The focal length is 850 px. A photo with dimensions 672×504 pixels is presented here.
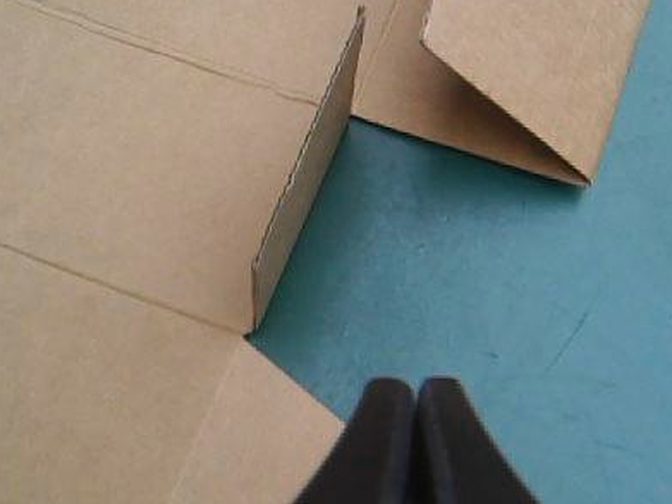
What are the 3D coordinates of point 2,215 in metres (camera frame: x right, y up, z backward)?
(-0.130, 0.015, -0.348)

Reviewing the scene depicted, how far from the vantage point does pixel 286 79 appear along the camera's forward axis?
35.9cm

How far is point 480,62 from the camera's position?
0.953 feet

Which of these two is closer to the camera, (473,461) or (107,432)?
(473,461)

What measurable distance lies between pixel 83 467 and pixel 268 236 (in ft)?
0.364

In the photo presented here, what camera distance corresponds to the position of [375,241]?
1.102ft

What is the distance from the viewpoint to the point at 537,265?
0.329m

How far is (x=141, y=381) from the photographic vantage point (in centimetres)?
32.5

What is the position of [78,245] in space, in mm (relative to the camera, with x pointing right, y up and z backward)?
(-100, 3, -342)

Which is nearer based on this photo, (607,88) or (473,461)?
(473,461)

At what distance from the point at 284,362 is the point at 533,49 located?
149 millimetres

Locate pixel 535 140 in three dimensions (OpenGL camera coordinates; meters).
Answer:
(0.082, 0.046, -0.343)

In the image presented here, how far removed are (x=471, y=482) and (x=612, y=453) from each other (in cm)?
23.8

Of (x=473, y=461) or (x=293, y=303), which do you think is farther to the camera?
(x=293, y=303)

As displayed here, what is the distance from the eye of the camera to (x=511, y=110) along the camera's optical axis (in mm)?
299

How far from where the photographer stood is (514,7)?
0.300 metres

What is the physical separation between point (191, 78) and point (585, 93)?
163 millimetres

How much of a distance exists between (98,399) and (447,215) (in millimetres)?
149

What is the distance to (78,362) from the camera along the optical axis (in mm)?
328

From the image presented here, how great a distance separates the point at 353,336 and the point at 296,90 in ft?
0.353

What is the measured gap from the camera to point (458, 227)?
33.6 cm
